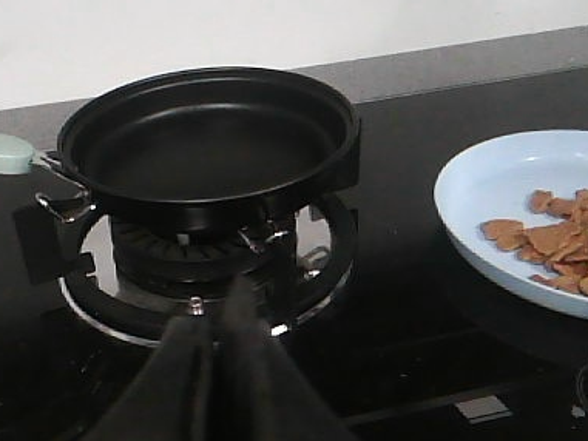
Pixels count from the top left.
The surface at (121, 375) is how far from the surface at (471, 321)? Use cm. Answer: approx. 18.3 cm
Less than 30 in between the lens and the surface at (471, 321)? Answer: yep
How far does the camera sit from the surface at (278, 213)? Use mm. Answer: approx. 366 mm
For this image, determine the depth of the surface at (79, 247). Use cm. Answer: approx. 42.3 cm
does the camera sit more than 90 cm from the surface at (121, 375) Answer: nope
